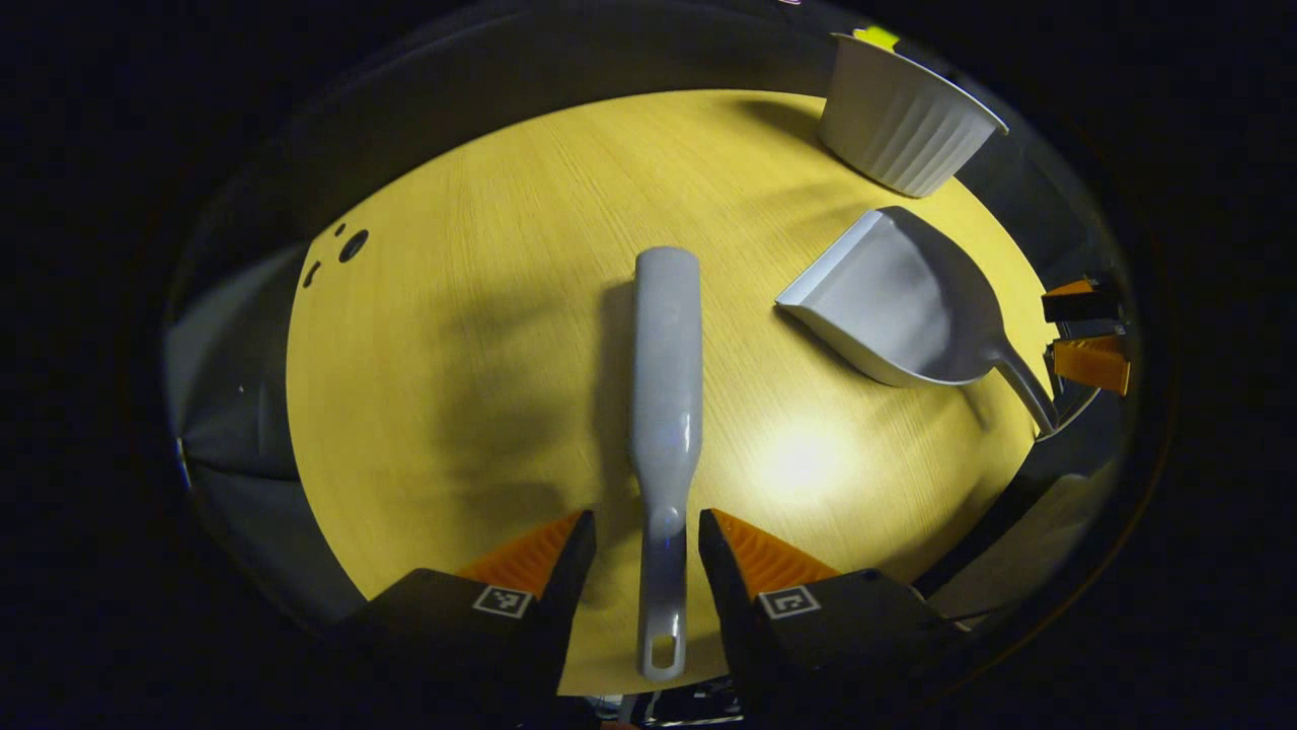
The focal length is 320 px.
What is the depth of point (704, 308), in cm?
19.5
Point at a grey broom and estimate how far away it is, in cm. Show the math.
Position in the image: (664, 406)
Edge pixels: (634, 464), (696, 465)
Size in pixels = √((696 − 634)² + (465 − 464)²) = 62 px
Physical size ≈ 2.5 cm
Depth = focal length × physical size ÷ size in pixels = 320 × 2.5 ÷ 62 = 12.9 cm
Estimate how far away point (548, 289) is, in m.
0.198
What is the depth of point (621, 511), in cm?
16.4
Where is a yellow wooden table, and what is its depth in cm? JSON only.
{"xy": [486, 335], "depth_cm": 19.1}
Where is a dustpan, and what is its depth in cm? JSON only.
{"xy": [892, 304], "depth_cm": 20.4}
